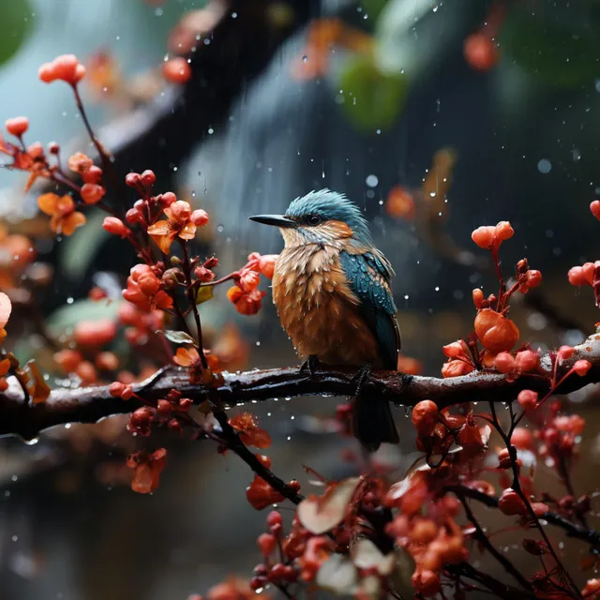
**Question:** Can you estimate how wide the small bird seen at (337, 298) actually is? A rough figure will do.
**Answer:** around 6 centimetres

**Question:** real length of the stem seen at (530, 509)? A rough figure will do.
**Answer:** around 10 centimetres

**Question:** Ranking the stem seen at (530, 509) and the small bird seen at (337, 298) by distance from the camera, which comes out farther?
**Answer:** the small bird

